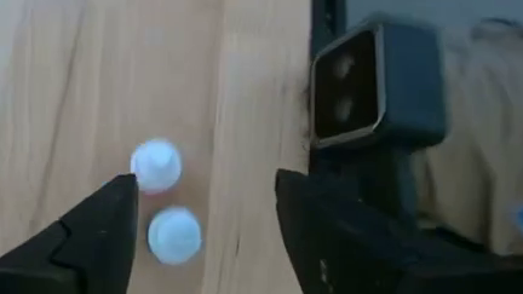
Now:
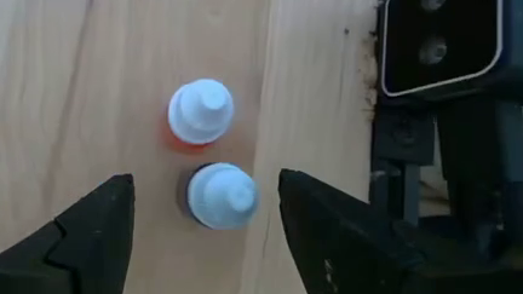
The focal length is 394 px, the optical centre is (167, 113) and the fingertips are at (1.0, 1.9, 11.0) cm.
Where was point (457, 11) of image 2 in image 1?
[360, 77]
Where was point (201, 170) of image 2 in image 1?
[158, 215]
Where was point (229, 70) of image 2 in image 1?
[184, 128]
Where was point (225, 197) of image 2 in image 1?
[174, 238]
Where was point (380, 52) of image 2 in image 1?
[310, 106]
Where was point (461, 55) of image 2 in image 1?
[361, 112]
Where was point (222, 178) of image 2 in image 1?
[171, 222]
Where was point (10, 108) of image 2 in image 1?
[1, 166]
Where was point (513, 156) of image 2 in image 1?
[407, 193]
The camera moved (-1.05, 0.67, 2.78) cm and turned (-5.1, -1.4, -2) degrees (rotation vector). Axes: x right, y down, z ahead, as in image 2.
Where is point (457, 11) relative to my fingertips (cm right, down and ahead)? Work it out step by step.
Match in image 1: (360, 77)
Lens distortion: small
Corrected for the turn = (360, 77) rotated by (5.1, 1.4, 2) degrees = (376, 48)
Disparity in x = 376 − 457 = -81 px
Pixels from centre = 376 − 167 = 209 px
Depth = (focal length × move right − pixels from centre × move ahead) ÷ disparity = (394 × (-1.05) − 209 × 2.78) ÷ (-81) = (-413.7 − 581.02) ÷ (-81) = -994.72 ÷ (-81) = 12.3 cm
Right of the camera = (x − centre x) × depth ÷ focal length = (457 − 167) × 12.3 ÷ 394 = 9.1 cm
Down from the camera = (y − centre y) × depth ÷ focal length = (11 − 113) × 12.3 ÷ 394 = -3.2 cm
Offset = (right, down, depth) − fingertips = (9.1, -3.2, 12.3) − (1.0, 1.9, 11.0) = (8.1, -5.1, 1.3) cm
Is that point where the fingertips would close? no
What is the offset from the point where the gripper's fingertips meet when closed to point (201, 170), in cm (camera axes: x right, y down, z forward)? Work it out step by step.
Match in image 1: (158, 215)
Lens distortion: small
Corrected for the turn = (158, 215) rotated by (5.1, 1.4, 2) degrees = (165, 178)
Disparity in x = 165 − 201 = -36 px
Pixels from centre = 165 − 167 = -2 px
Depth = (focal length × move right − pixels from centre × move ahead) ÷ disparity = (394 × (-1.05) − (-2) × 2.78) ÷ (-36) = (-413.7 − (-5.56)) ÷ (-36) = -408.14 ÷ (-36) = 11.3 cm
Right of the camera = (x − centre x) × depth ÷ focal length = (201 − 167) × 11.3 ÷ 394 = 1.0 cm
Down from the camera = (y − centre y) × depth ÷ focal length = (170 − 113) × 11.3 ÷ 394 = 1.6 cm
Offset = (right, down, depth) − fingertips = (1.0, 1.6, 11.3) − (1.0, 1.9, 11.0) = (0.0, -0.3, 0.3) cm
Is that point where the fingertips would close? yes
